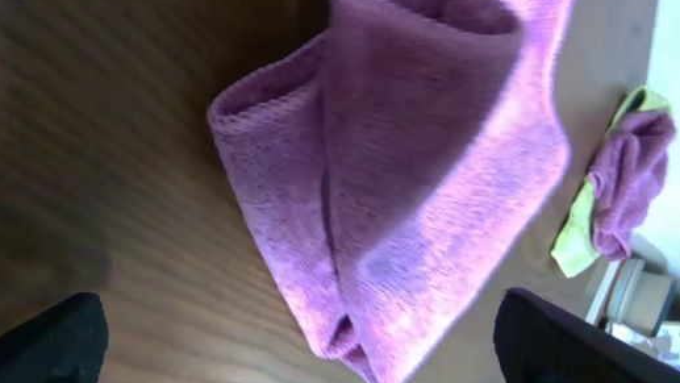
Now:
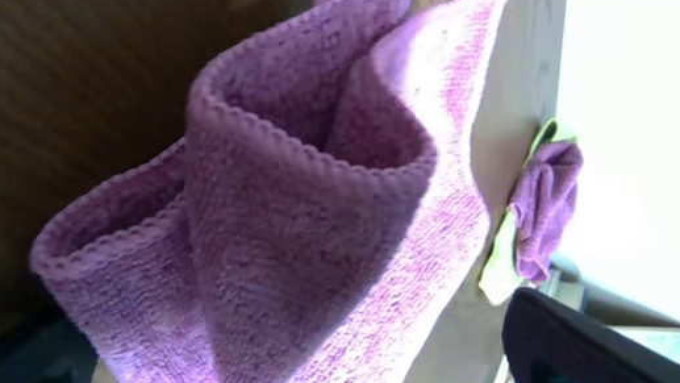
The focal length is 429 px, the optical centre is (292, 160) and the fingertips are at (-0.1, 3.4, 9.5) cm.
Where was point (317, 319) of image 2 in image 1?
[423, 172]
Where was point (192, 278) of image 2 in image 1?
[319, 148]
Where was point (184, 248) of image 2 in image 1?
[317, 119]
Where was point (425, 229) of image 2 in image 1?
[505, 151]
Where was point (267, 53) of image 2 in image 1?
out of view
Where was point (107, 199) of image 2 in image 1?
[254, 86]
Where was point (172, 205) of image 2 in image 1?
[308, 85]
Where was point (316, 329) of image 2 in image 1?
[421, 182]
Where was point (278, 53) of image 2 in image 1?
out of view
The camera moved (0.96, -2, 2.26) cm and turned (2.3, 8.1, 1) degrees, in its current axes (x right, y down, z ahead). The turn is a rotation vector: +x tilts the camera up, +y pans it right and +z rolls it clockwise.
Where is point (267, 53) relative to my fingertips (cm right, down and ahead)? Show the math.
Match in image 1: out of view, so can't triangulate
Depth by eye ≈ 8.1 cm
Right of the camera = (x − centre x) × depth ÷ focal length = (267 − 292) × 8.1 ÷ 429 = -0.5 cm
Down from the camera = (y − centre y) × depth ÷ focal length = (53 − 160) × 8.1 ÷ 429 = -2.0 cm
Offset = (right, down, depth) − fingertips = (-0.5, -2.0, 8.1) − (-0.1, 3.4, 9.5) = (-0.4, -5.4, -1.4) cm
Is that point where the fingertips would close? no
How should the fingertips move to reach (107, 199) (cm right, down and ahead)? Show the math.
Match in image 1: (254, 86)
Lens distortion: small
With the camera's turn undone = (254, 86) rotated by (-2.3, -8.1, -1) degrees = (191, 103)
Parallax in y = 103 − 199 = -96 px
Pixels from centre = 103 − 160 = -57 px
Depth = (focal length × move down − pixels from centre × move ahead) ÷ parallax = (429 × (-2) − (-57) × 2.26) ÷ (-96) = (-858 − (-128.82)) ÷ (-96) = -729.18 ÷ (-96) = 7.6 cm
Right of the camera = (x − centre x) × depth ÷ focal length = (107 − 292) × 7.6 ÷ 429 = -3.3 cm
Down from the camera = (y − centre y) × depth ÷ focal length = (199 − 160) × 7.6 ÷ 429 = 0.7 cm
Offset = (right, down, depth) − fingertips = (-3.3, 0.7, 7.6) − (-0.1, 3.4, 9.5) = (-3.2, -2.7, -1.9) cm
Is that point where the fingertips would close? no
